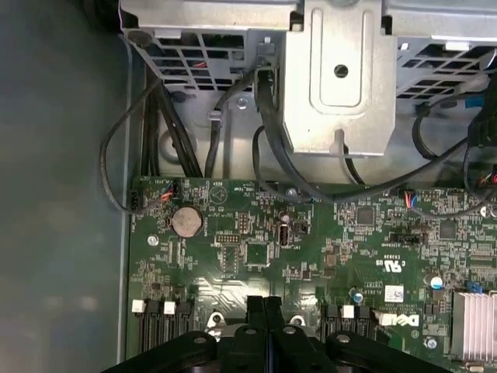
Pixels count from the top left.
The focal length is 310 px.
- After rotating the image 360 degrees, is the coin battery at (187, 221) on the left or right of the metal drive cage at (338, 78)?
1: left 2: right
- 1
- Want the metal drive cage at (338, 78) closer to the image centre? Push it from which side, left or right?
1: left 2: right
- 2
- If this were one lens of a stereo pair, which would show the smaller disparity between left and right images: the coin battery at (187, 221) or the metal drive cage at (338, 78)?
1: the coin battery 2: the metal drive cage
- 1
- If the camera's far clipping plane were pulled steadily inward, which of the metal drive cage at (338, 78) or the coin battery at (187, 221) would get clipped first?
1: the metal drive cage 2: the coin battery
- 2
